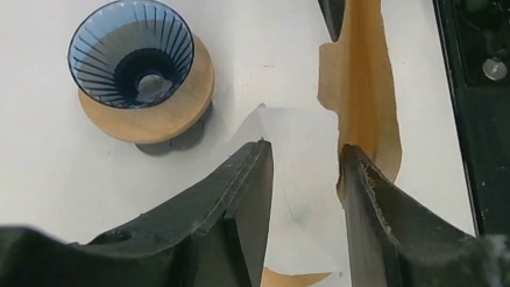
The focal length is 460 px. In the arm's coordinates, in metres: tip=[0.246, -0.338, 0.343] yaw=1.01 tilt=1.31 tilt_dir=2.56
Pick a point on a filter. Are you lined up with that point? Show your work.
Filter: at (130, 54)
Spot straight below the gripper: (297, 220)
Error right in the picture ≈ -0.155 m
Error up in the picture ≈ 0.160 m
Picture right, in the arm's axes = (cos(yaw), sin(yaw)) = (cos(1.01), sin(1.01)) = (0.532, 0.847)
Picture up, in the arm's axes = (-sin(yaw), cos(yaw)) = (-0.847, 0.532)
Move = error right × picture right + error up × picture up = -0.155 × (0.532, 0.847) + 0.160 × (-0.847, 0.532) = (-0.218, -0.046) m
Goal = tip + move = (0.246, -0.338) + (-0.218, -0.046) = (0.028, -0.384) m
Length of the move = √((-0.218)² + (-0.046)²) = 0.223 m
Lined up (within 0.02 m)? 0.223 ≥ 0.02, so no
